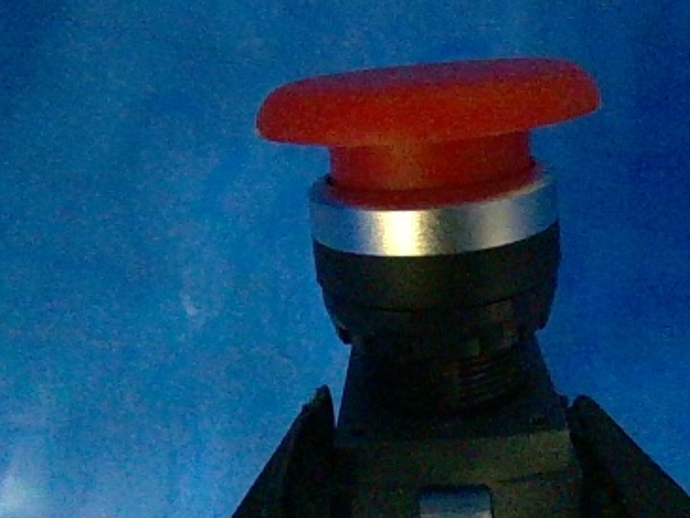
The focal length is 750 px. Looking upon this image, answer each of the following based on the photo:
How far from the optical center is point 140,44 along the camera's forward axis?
220 millimetres

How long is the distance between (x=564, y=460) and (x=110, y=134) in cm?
16.9

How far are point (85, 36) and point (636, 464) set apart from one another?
0.631ft

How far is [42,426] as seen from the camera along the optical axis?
0.657 feet

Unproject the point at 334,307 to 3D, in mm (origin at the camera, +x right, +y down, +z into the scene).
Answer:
(-1, 6, 92)

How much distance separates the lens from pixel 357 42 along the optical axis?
23.4 cm

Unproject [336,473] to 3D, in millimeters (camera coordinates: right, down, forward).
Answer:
(-1, 24, 85)

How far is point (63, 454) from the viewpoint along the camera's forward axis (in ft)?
0.657

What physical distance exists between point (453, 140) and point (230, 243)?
14.5 cm

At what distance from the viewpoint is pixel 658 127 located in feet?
0.818

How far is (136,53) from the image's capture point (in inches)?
8.64

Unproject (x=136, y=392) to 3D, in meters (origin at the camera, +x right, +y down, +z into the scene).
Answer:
(-0.056, 0.036, 0.206)

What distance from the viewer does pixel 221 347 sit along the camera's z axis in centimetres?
21.2

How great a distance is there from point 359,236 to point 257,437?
0.139 metres

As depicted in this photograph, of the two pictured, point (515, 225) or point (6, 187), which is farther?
point (6, 187)

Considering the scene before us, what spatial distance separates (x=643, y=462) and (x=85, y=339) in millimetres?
161

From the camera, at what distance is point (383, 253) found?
3.26 inches

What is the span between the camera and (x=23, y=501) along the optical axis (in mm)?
196

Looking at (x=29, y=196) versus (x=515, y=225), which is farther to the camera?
(x=29, y=196)

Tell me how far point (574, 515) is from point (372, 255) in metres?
0.037

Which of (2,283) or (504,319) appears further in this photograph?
(2,283)
